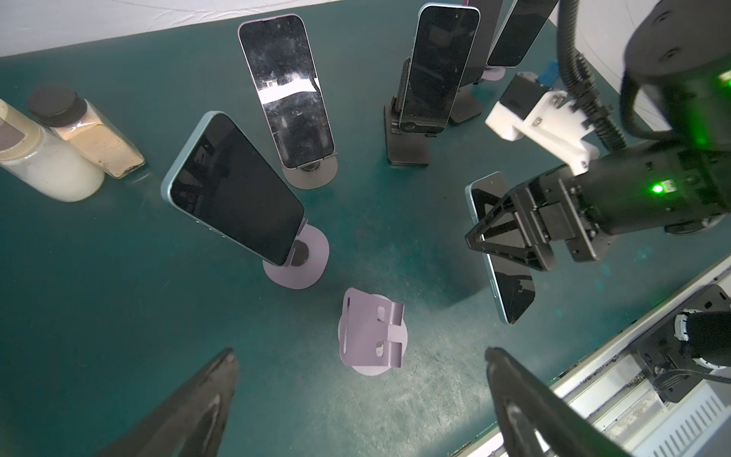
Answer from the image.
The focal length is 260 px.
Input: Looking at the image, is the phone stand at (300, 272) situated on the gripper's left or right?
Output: Left.
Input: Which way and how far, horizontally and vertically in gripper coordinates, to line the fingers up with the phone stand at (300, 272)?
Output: Left: 7.4 cm, down: 11.8 cm.
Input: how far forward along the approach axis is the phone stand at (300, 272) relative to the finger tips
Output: 20.7 cm.
